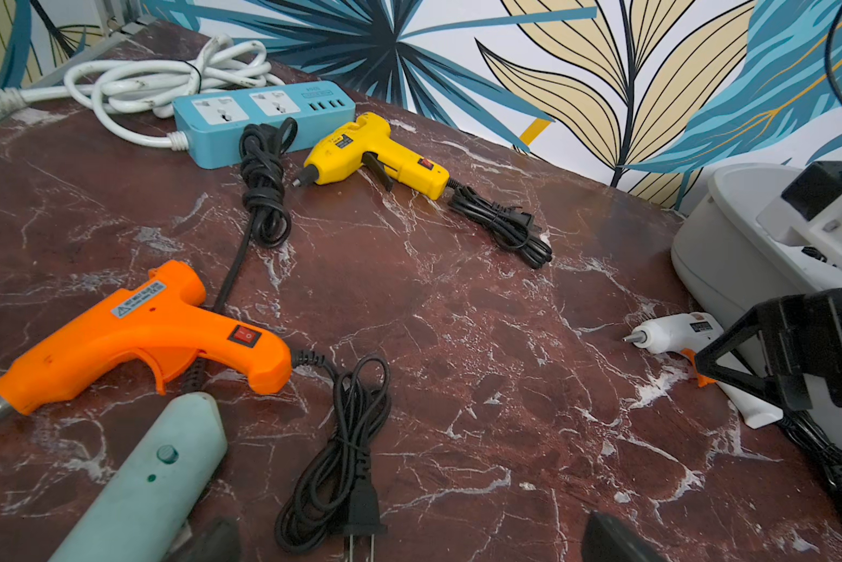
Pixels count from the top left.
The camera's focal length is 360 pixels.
Input: Which side of the photo is the grey label at column 141, row 299 on, right or left?
(A) left
(B) right
Output: (A)
Input: Scanning this image right to left, as in Arabic, would you reach the orange glue gun at column 145, row 337 before or after the centre?
(A) before
(B) after
Output: (B)
Input: If the camera pans steadily, which direction, right or left, keeps the grey label at column 141, row 299 in view the longest?
(A) left
(B) right
Output: (A)
